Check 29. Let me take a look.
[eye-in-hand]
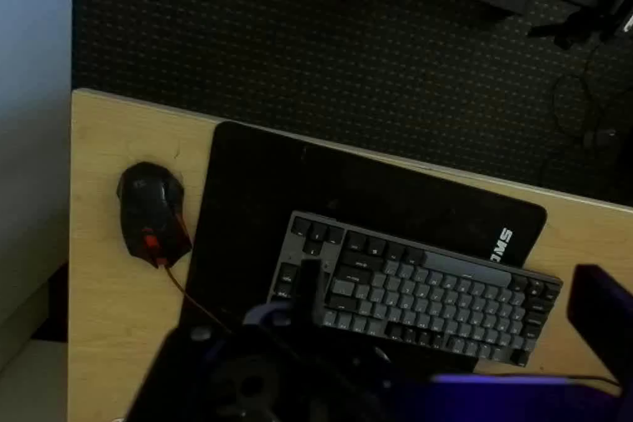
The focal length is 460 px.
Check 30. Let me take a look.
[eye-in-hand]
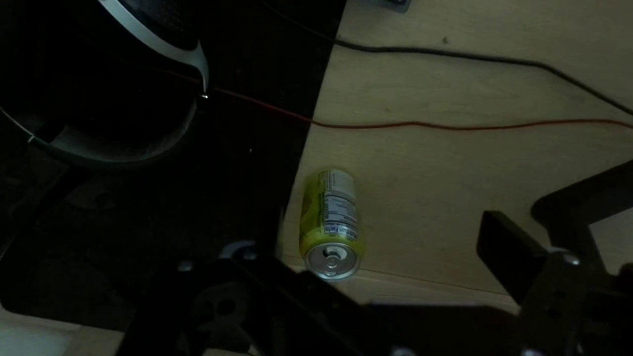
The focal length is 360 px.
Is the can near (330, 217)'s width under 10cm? Yes.
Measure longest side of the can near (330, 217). Around 12.7cm.
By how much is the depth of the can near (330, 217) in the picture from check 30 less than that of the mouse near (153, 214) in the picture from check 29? 12.0cm.
